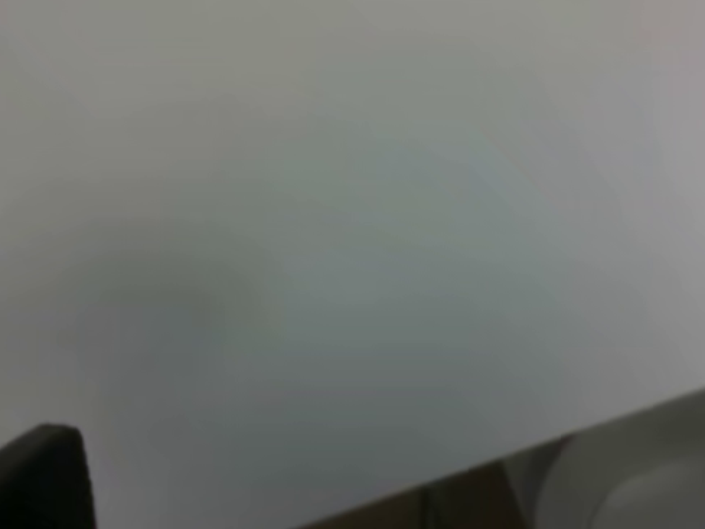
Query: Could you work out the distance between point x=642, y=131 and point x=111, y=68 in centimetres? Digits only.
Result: 14.3
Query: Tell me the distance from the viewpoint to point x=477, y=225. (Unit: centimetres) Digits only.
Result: 24.1
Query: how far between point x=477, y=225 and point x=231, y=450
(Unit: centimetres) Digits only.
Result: 9.4
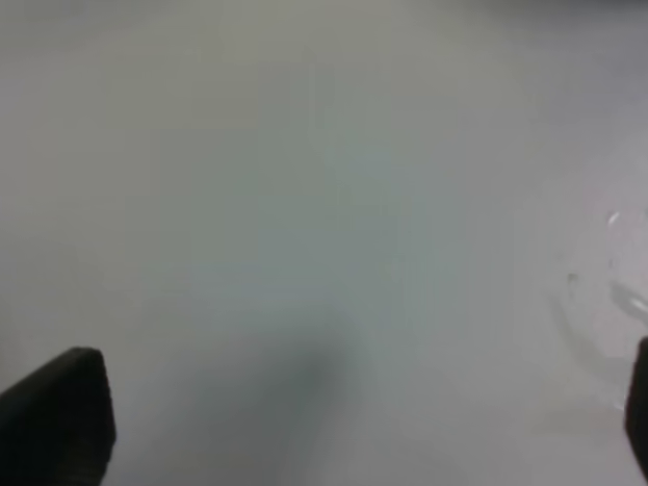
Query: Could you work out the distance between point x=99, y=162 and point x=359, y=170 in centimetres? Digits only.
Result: 7.7
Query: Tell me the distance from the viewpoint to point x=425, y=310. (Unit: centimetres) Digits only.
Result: 18.5
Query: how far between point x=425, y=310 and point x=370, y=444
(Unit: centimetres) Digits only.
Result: 4.1
